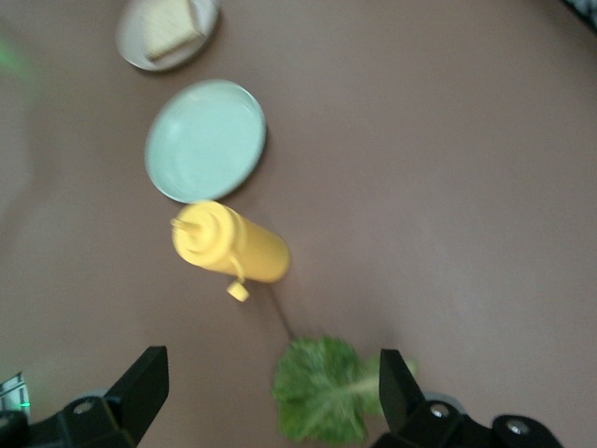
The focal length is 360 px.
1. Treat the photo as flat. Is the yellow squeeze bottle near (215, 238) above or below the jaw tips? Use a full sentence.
The yellow squeeze bottle near (215, 238) appears above the jaw tips in the photo.
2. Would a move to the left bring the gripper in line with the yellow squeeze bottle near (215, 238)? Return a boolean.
true
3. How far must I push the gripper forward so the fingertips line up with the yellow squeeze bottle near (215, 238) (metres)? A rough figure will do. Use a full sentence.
Looking down the gripper's axis, the fingertips are behind the yellow squeeze bottle near (215, 238) by 0.16 metres.
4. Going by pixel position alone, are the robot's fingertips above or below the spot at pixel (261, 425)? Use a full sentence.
The robot's fingertips appear above the spot at pixel (261, 425) in the photo.
